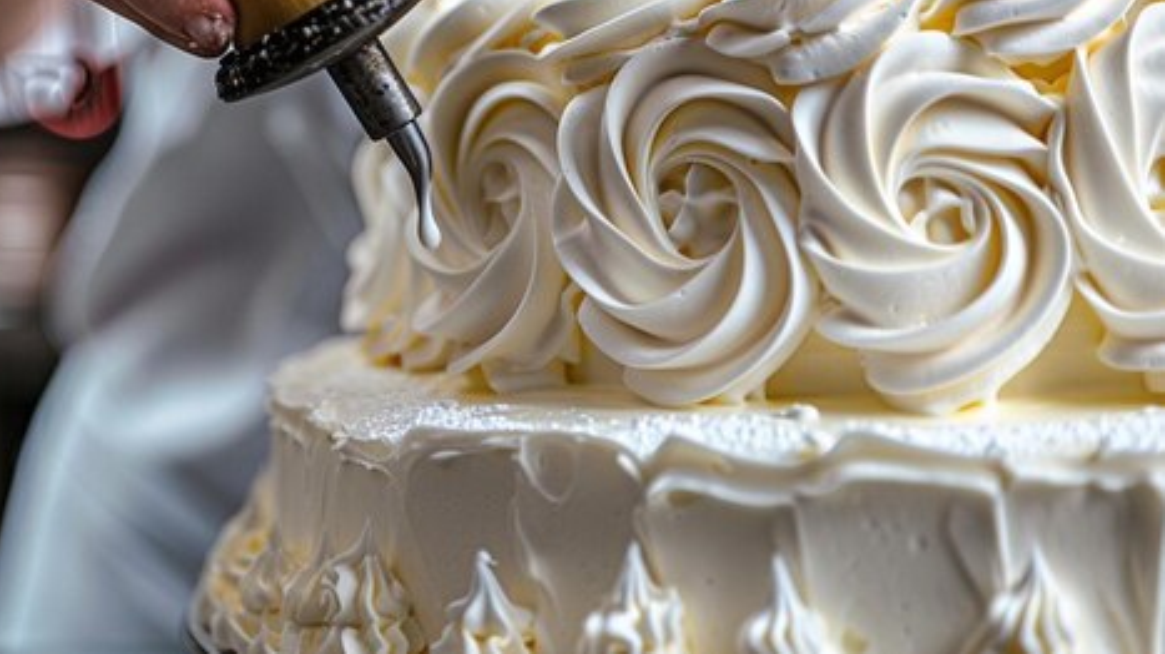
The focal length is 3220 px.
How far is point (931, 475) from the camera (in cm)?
75.2
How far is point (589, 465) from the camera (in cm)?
77.8
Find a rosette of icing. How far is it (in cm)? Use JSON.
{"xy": [934, 218], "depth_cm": 79.3}
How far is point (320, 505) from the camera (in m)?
0.85
